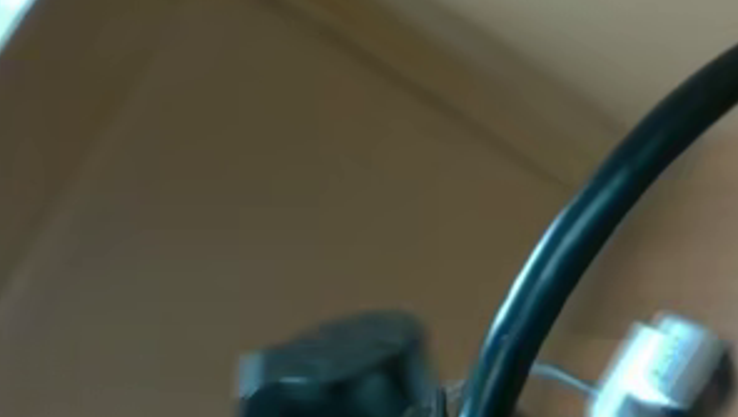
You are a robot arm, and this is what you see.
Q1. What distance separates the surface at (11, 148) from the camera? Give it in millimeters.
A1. 919

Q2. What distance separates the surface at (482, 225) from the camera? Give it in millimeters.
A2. 1006

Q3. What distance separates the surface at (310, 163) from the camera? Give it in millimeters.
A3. 972

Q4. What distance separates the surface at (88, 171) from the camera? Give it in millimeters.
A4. 933

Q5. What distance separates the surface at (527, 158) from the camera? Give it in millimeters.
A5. 1017

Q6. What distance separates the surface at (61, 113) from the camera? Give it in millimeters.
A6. 929

